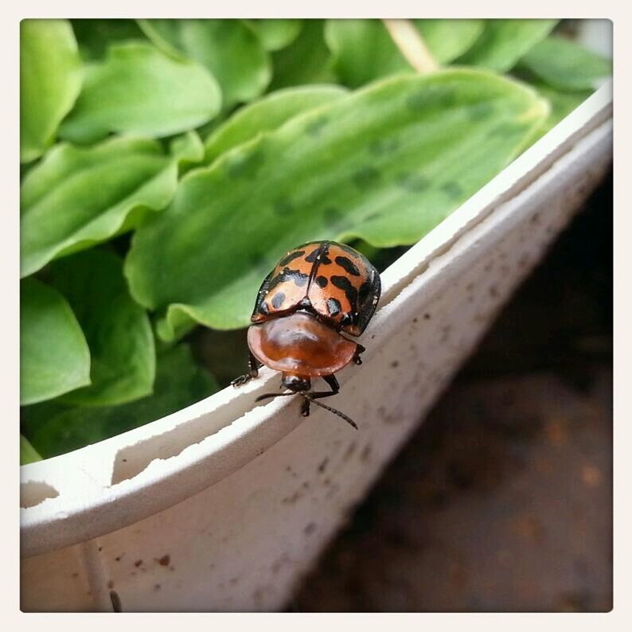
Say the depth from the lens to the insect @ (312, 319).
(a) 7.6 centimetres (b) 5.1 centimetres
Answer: (a)
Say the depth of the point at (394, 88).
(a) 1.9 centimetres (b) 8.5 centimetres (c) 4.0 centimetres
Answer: (b)
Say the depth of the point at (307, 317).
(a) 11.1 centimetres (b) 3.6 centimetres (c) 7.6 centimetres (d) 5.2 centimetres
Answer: (c)
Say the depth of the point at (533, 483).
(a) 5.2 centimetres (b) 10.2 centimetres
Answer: (b)
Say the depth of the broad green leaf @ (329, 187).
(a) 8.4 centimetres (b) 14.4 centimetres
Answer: (a)
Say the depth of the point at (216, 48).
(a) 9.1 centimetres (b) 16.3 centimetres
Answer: (a)
